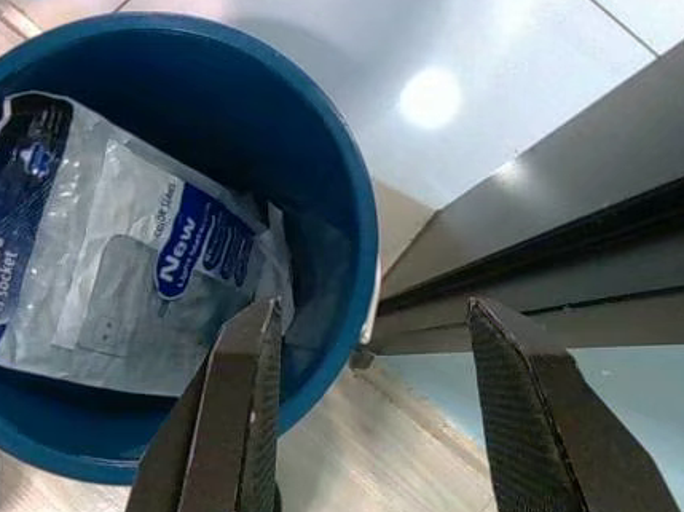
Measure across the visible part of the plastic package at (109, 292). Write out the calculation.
True span ≈ 18.2 cm
Edges: (73, 381), (166, 154)
Apparent span = sqrt((166 - 73)^2 + (381 - 154)^2) = 245 px
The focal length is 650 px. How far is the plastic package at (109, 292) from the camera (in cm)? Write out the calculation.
Distance = focal length * true span / apparent span = 650 * 18.2 / 245 = 48.3 cm
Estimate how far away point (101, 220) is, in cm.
46.2
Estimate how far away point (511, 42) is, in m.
0.80
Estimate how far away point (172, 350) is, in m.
0.55
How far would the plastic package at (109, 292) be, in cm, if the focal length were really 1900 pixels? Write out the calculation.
Distance = focal length * true span / apparent span = 1900 * 18.2 / 245 = 141.1 cm
